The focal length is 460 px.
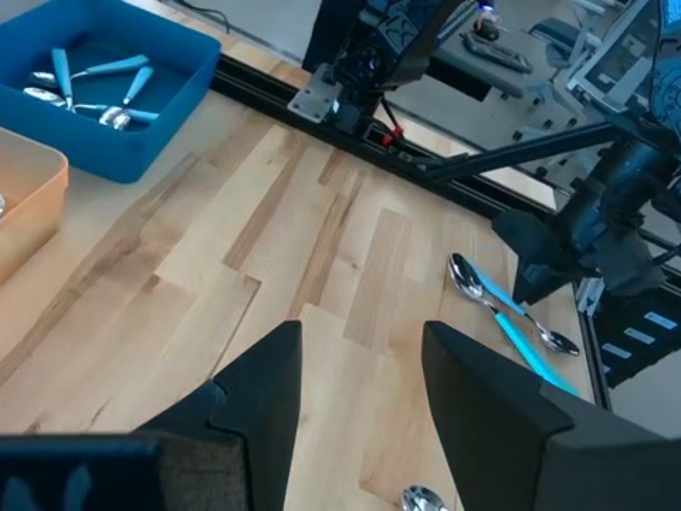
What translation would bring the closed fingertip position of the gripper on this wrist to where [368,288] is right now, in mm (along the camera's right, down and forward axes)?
(22, 14, 365)

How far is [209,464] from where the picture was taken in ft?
0.146

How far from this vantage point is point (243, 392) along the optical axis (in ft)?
0.226

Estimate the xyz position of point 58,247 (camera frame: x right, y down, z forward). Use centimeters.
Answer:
(-23.7, -0.7, 37.5)

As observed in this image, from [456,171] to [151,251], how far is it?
0.407m

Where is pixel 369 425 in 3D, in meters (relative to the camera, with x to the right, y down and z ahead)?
(0.023, 0.137, 0.371)

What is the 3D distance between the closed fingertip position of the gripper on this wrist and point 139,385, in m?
0.273

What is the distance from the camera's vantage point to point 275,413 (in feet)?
0.242

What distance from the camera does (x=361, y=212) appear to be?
0.559 metres

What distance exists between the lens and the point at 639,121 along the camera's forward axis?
0.420 metres

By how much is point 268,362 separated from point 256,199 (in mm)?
440

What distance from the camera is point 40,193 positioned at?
1.090 feet

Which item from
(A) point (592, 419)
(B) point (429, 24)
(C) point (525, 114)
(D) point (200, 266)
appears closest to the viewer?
(A) point (592, 419)

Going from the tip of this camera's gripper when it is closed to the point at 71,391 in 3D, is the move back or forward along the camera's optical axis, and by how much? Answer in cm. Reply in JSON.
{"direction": "forward", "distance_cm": 19.6}

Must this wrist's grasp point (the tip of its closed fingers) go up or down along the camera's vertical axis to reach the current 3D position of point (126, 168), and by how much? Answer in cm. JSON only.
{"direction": "up", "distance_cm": 10.4}

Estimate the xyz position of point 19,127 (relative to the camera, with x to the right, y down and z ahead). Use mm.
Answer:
(-299, -120, 413)

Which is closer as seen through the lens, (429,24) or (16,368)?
(16,368)

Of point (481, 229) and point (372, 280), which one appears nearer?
point (372, 280)

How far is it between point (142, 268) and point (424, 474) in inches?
11.37

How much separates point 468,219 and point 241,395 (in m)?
0.599

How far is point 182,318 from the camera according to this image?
374 mm

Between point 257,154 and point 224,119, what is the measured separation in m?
0.073

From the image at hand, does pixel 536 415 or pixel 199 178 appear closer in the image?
pixel 536 415

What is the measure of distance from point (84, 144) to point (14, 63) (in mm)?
156

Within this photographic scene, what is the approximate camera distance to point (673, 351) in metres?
0.699

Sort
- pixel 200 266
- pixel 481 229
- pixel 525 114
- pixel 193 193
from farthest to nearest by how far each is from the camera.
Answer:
pixel 525 114 > pixel 481 229 > pixel 193 193 > pixel 200 266

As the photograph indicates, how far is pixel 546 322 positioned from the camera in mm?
542
